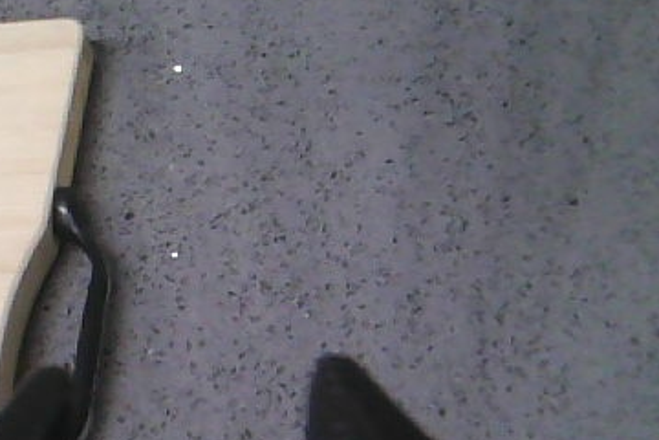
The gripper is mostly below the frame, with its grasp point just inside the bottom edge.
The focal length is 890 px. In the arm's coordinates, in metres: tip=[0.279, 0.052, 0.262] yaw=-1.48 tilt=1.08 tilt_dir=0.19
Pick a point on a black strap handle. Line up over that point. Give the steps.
Black strap handle: pixel (96, 308)
Spot straight below the gripper: below the picture
Error right in the picture ~ -0.058 m
Error up in the picture ~ 0.104 m
Picture right, in the arm's axes = (cos(yaw), sin(yaw)) = (cos(-1.48), sin(-1.48)) = (0.091, -0.996)
Picture up, in the arm's axes = (-sin(yaw), cos(yaw)) = (0.996, 0.091)
Move = error right * picture right + error up * picture up = -0.058 * (0.091, -0.996) + 0.104 * (0.996, 0.091) = (0.098, 0.067) m
New position = tip + move = (0.279, 0.052) + (0.098, 0.067) = (0.377, 0.119) m
Distance to move = sqrt(0.098**2 + 0.067**2) = 0.119 m
Lined up before the move (within 0.02 m)? 0.119 >= 0.02, so no
